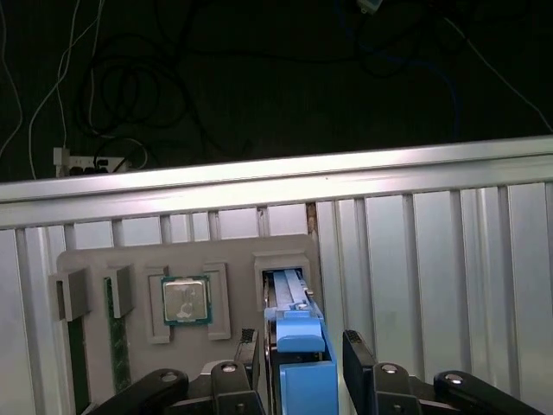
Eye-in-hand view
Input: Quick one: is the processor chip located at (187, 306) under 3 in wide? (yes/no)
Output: yes
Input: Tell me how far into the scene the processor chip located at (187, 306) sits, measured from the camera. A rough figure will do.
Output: ~10 in
